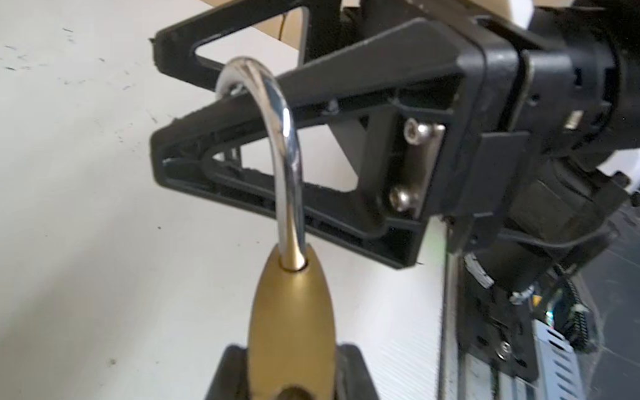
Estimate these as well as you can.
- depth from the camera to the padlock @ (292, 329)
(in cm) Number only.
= 8.7
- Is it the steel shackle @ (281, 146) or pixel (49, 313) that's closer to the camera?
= steel shackle @ (281, 146)
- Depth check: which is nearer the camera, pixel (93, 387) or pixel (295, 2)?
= pixel (295, 2)
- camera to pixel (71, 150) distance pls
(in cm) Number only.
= 36.4
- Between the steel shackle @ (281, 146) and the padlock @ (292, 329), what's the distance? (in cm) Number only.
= 3.4
